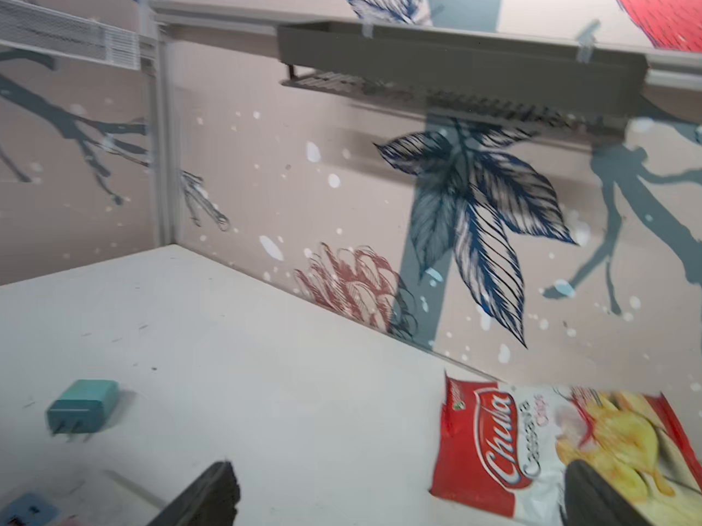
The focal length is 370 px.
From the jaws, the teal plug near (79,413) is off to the left as seen in the photo.
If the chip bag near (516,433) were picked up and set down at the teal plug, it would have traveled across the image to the left.
